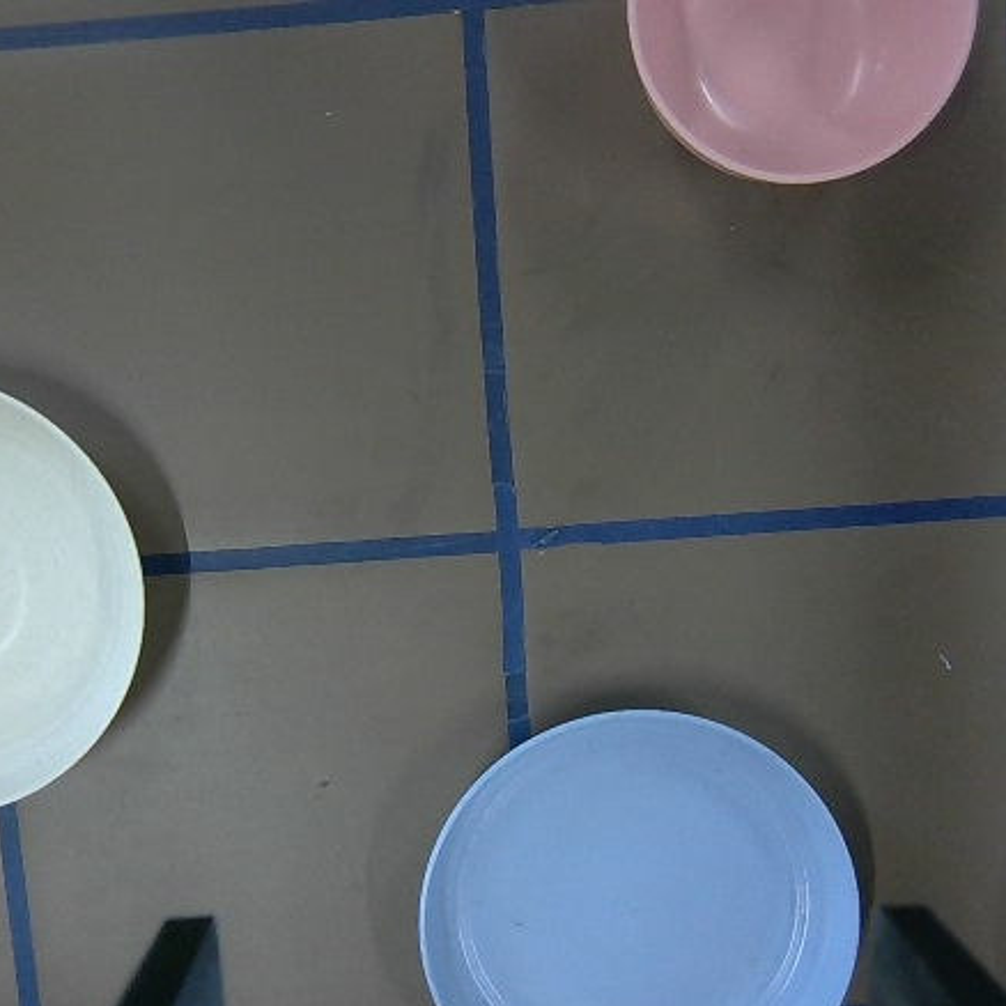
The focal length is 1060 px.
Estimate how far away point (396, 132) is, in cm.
47.7
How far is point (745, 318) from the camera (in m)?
0.481
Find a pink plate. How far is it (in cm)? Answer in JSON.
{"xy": [784, 90], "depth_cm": 46.6}
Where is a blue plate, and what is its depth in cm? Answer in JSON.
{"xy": [641, 901], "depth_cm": 50.9}
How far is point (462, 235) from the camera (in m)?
0.480
